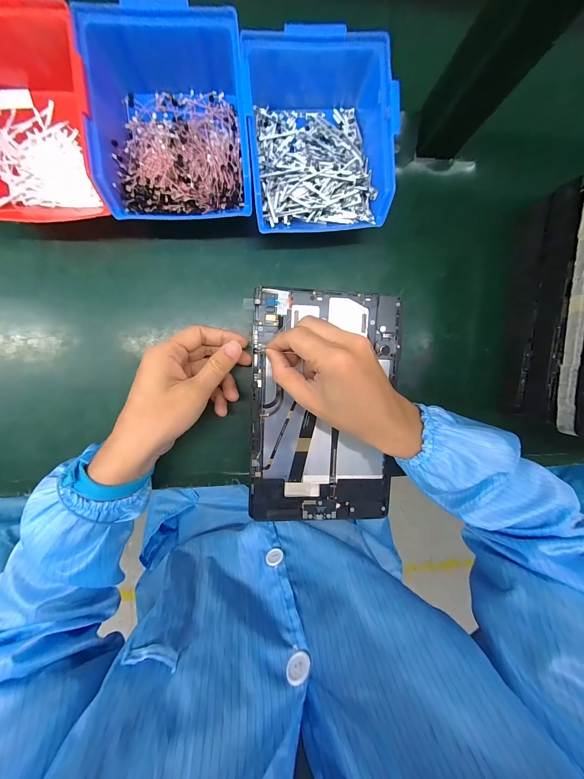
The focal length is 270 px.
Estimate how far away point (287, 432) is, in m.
0.284
